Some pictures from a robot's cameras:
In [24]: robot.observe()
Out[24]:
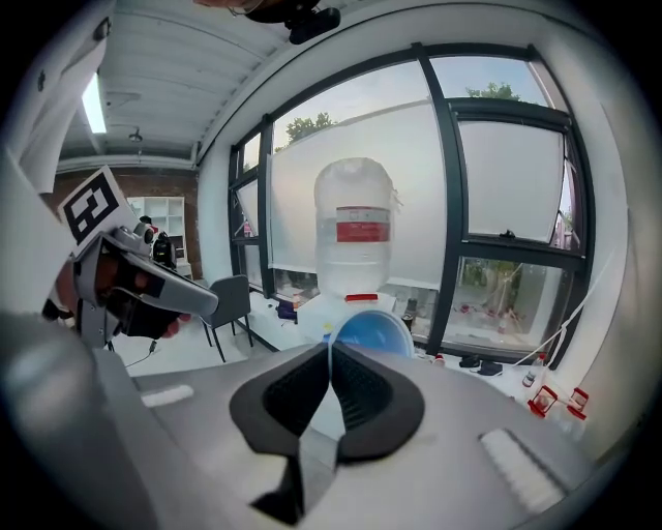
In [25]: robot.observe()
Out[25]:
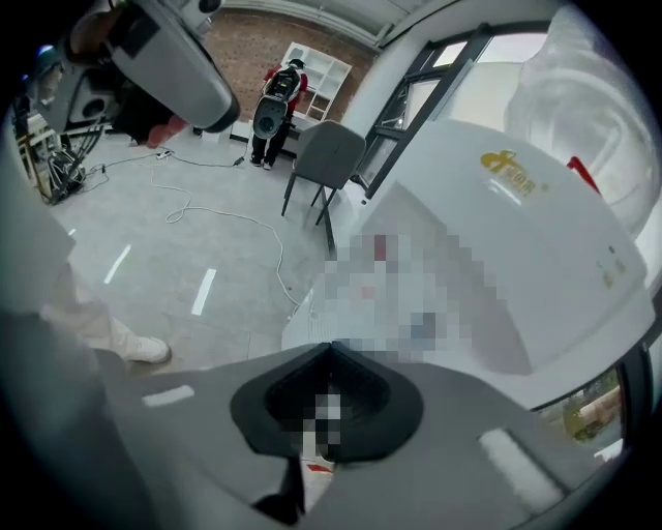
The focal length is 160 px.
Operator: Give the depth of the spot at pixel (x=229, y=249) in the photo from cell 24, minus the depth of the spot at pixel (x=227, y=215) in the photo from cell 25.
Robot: 116.0 centimetres
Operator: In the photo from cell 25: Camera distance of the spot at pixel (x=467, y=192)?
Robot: 10.1 centimetres
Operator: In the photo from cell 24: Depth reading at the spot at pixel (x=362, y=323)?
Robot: 12.1 centimetres
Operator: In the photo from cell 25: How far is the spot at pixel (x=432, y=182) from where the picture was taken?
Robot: 13.3 centimetres
